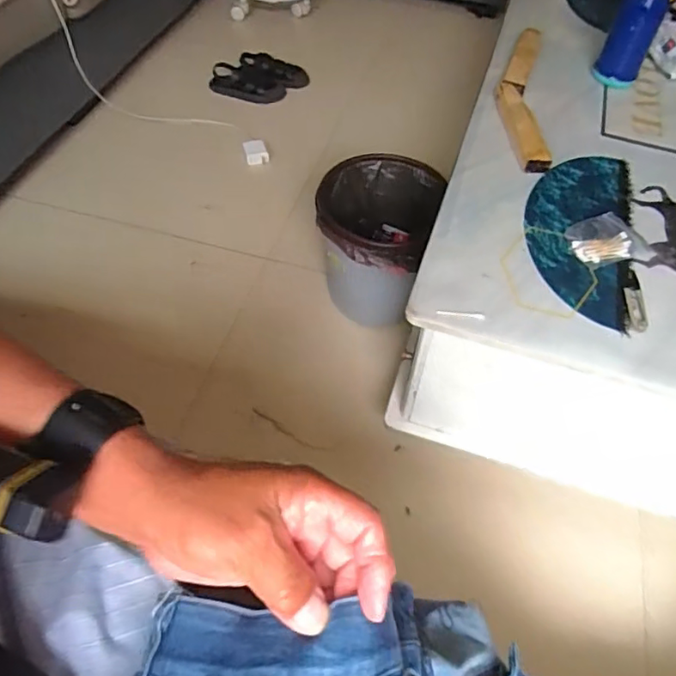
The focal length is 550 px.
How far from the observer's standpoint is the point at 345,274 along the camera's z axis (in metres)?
1.15

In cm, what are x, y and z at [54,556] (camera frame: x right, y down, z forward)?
(-19.7, 15.2, 41.5)

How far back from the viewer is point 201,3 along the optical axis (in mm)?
1878

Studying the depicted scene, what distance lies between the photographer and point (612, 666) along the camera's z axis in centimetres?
84.1

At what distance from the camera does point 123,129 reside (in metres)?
1.47

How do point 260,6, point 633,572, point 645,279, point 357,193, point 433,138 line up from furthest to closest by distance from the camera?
point 260,6
point 433,138
point 357,193
point 633,572
point 645,279

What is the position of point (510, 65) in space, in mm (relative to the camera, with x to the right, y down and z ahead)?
(313, -494, 952)

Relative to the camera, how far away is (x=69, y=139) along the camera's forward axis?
142.9cm

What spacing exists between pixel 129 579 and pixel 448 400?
20.20 inches

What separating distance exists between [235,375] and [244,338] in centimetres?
8.7

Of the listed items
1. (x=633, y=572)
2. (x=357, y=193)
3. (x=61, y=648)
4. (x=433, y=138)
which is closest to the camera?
(x=61, y=648)

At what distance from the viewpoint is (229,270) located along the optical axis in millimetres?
1252

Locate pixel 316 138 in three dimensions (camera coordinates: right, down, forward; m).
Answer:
(-0.056, -0.537, 1.465)

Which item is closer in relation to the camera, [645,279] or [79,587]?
[79,587]

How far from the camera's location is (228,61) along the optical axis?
1642 mm

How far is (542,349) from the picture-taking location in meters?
0.65

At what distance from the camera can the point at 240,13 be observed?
6.109 ft

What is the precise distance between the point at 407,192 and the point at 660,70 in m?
0.55

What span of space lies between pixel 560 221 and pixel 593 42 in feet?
2.07

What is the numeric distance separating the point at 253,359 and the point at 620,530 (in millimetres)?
742

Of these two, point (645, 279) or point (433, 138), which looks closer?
point (645, 279)

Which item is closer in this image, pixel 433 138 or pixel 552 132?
pixel 552 132

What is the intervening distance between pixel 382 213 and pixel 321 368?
0.34 meters
